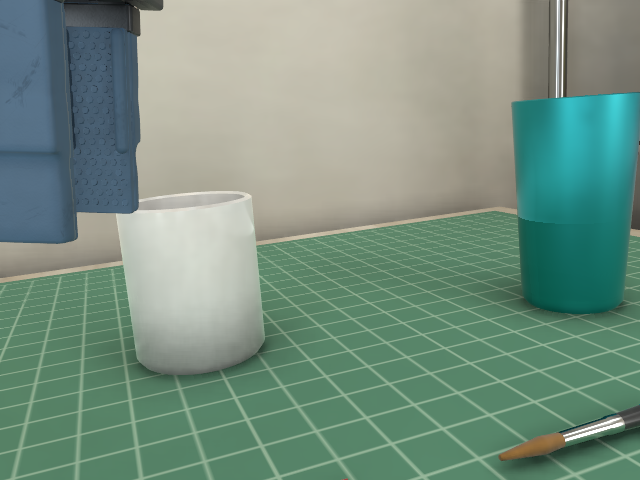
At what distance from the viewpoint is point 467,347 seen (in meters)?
0.338

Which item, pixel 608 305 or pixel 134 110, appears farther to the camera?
pixel 608 305

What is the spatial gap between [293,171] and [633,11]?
62.0cm

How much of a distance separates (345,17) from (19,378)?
1.910 ft

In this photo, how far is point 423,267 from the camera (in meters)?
0.521

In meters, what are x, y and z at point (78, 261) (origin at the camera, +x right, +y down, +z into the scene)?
(-0.282, 0.025, 0.668)

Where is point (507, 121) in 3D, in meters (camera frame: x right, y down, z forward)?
(0.280, -0.177, 0.855)

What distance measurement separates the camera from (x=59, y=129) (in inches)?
6.84

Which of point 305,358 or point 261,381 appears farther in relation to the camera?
point 305,358

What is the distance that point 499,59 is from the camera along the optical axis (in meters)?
0.832

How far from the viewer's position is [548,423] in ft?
0.823

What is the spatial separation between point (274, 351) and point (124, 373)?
89 millimetres

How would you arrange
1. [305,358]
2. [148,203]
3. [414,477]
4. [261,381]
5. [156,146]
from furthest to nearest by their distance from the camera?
[156,146] → [148,203] → [305,358] → [261,381] → [414,477]

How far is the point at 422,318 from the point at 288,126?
1.349 ft

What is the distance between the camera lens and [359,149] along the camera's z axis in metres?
0.775

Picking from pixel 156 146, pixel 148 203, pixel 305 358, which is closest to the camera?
pixel 305 358

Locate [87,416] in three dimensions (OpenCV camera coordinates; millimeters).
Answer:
(-117, 89, 287)

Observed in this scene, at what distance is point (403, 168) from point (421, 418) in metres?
0.576

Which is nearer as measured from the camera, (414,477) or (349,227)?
(414,477)

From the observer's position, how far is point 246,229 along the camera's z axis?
13.14 inches

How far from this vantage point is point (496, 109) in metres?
0.844

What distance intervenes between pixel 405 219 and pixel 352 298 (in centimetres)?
39.3

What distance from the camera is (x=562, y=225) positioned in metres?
0.365
